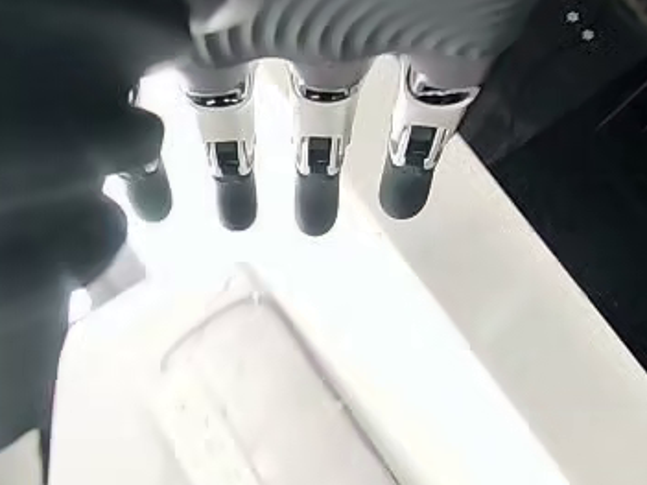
Q: Distance of pixel (x=489, y=432) from the lens?
Options: 6.7 inches | 12.4 inches | 42.6 inches | 23.0 inches
A: 6.7 inches
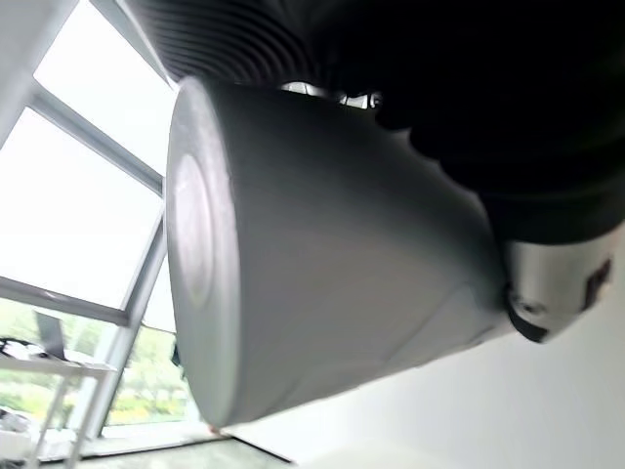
Q: Distance of pixel (x=390, y=217) from the lens?
Options: 1.3 inches | 2.7 inches
A: 2.7 inches
